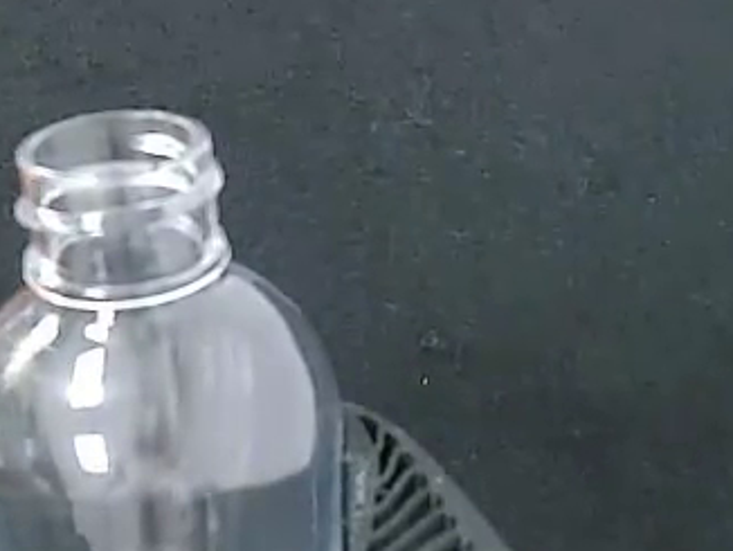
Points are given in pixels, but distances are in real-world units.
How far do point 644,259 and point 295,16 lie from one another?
116mm

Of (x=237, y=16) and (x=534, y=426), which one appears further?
(x=237, y=16)

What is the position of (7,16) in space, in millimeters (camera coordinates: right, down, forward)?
(-102, -74, 285)

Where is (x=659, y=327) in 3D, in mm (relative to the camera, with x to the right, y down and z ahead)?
(72, 13, 267)

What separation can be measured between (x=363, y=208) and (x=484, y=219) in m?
0.03

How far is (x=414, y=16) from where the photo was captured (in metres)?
0.30

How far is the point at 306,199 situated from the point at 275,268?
0.073 feet

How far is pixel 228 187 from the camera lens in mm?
269

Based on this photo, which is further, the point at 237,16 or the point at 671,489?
the point at 237,16

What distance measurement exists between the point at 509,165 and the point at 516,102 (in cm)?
2.1

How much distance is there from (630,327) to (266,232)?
0.09 metres

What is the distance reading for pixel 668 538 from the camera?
24.4cm

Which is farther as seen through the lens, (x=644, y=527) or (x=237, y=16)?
(x=237, y=16)

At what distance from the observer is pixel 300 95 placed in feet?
0.93

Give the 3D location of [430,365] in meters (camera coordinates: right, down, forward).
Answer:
(0.016, 0.022, 0.254)

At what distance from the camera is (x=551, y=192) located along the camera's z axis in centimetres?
28.1

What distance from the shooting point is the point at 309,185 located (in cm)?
27.2

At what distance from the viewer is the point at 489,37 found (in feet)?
0.99

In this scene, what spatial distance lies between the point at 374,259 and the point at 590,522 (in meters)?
0.08

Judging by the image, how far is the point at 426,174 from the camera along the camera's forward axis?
27.8cm

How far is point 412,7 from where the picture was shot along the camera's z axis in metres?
0.30
